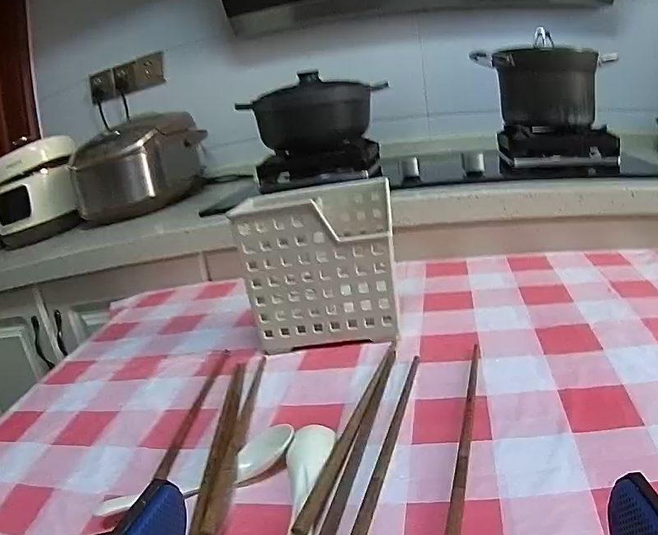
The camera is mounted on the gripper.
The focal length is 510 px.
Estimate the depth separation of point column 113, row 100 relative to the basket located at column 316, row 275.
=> approx. 34.4 inches
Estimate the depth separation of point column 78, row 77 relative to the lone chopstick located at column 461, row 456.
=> approx. 41.2 inches
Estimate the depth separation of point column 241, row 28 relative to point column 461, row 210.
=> approx. 18.6 inches
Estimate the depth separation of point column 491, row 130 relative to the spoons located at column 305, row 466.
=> approx. 35.2 inches
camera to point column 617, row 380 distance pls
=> approx. 14.0 inches
